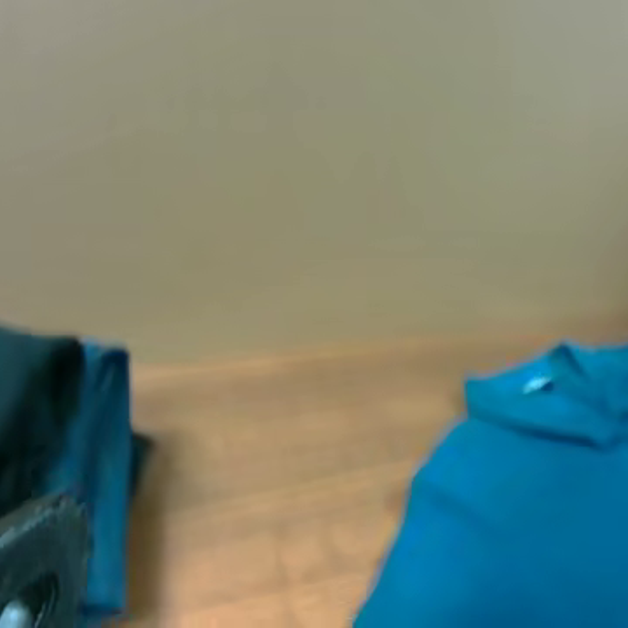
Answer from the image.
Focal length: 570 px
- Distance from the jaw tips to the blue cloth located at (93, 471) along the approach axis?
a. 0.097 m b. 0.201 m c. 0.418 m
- b
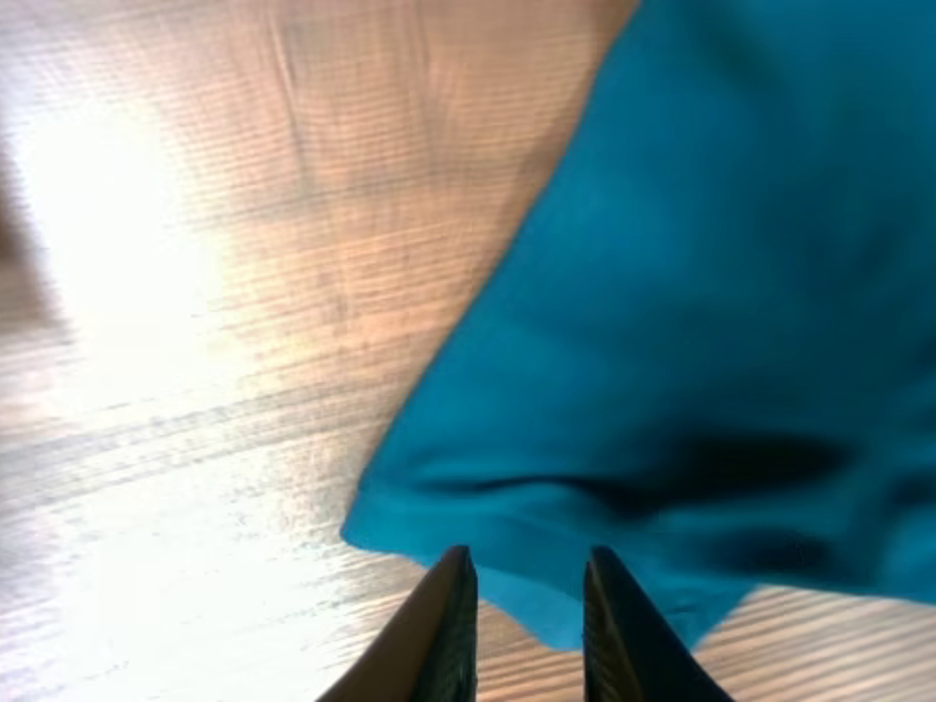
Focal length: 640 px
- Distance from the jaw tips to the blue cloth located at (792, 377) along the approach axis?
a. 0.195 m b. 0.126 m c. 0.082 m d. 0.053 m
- b
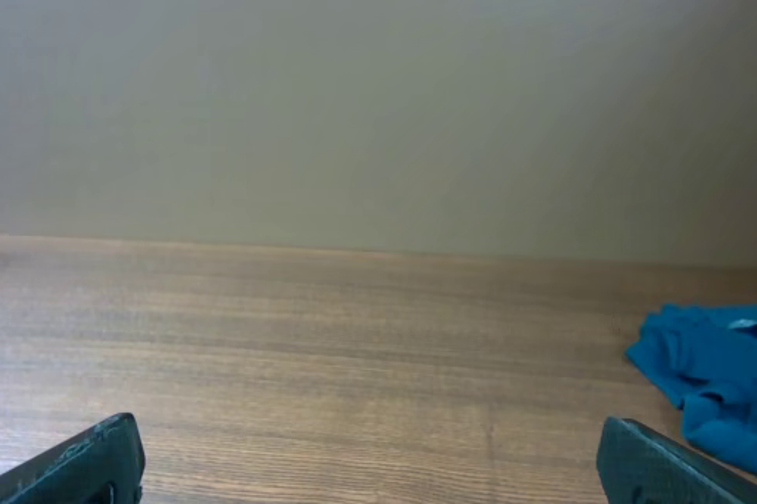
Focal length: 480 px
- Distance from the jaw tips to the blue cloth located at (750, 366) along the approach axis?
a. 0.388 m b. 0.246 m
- b
